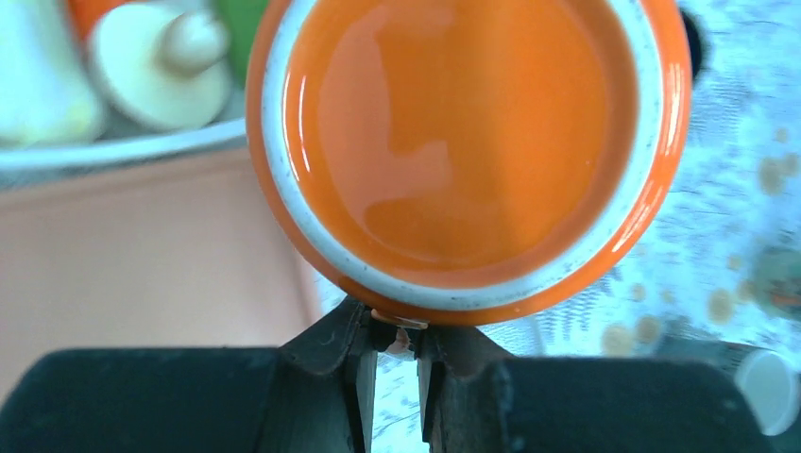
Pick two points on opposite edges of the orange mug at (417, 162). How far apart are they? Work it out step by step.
Actual span ≈ 9.5 cm
Edges: (253, 162), (677, 162)
Apparent span = 677 - 253 = 424 px
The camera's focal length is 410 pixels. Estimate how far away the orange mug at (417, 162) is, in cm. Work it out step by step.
Depth = focal length * actual span / apparent span = 410 * 9.5 / 424 = 9.2 cm
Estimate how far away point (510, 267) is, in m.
0.09
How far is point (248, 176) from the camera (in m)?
0.29
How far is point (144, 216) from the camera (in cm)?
27.1
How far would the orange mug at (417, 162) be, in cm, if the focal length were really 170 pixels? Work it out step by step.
Depth = focal length * actual span / apparent span = 170 * 9.5 / 424 = 3.8 cm
